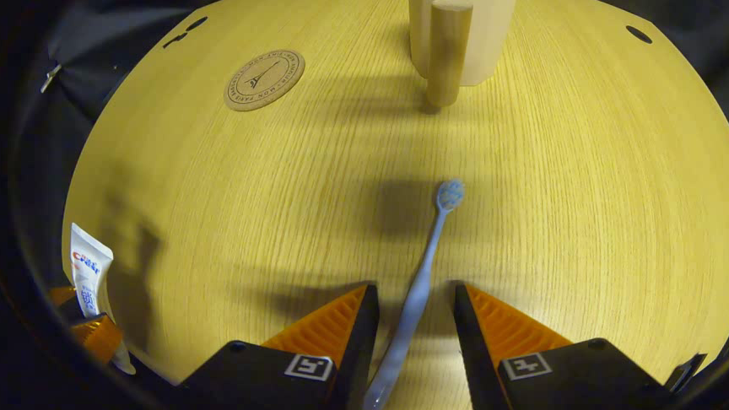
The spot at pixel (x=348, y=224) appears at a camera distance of 17.1 cm.
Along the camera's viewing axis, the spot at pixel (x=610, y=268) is 12.5 cm out.
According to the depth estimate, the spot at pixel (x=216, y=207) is 19.3 cm from the camera.
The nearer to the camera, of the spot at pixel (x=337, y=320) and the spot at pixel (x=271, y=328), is the spot at pixel (x=337, y=320).
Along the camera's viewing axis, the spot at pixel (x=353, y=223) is 17.1 cm out.
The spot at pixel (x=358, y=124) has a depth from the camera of 19.2 cm.
